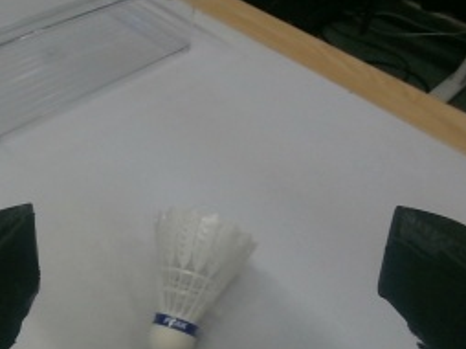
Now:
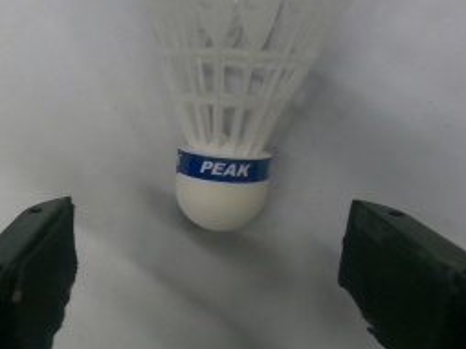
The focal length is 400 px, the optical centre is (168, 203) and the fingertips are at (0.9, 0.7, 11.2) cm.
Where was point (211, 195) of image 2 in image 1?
[166, 335]
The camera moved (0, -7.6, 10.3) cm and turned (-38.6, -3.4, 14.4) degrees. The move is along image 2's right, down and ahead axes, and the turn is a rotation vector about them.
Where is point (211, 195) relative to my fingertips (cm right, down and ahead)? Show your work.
Match in image 1: (166, 335)
Lens distortion: small
Without the rotation = (166, 335) rotated by (38.6, 3.4, -14.4) degrees = (189, 51)
Parallax in y = 51 - 195 = -144 px
Pixels from centre = 51 - 203 = -152 px
Depth = (focal length * move down - pixels from centre * move ahead) / parallax = (400 * (-7.6) - (-152) * 10.3) / (-144) = (-3040 - (-1565.6)) / (-144) = -1474.4 / (-144) = 10.2 cm
Right of the camera = (x - centre x) * depth / focal length = (211 - 168) * 10.2 / 400 = 1.1 cm
Down from the camera = (y - centre y) * depth / focal length = (195 - 203) * 10.2 / 400 = -0.2 cm
From the fingertips = (right, down, depth) - fingertips = (1.1, -0.2, 10.2) - (0.9, 0.7, 11.2) = (0.2, -0.9, -1.0) cm
Between the fingers? maybe
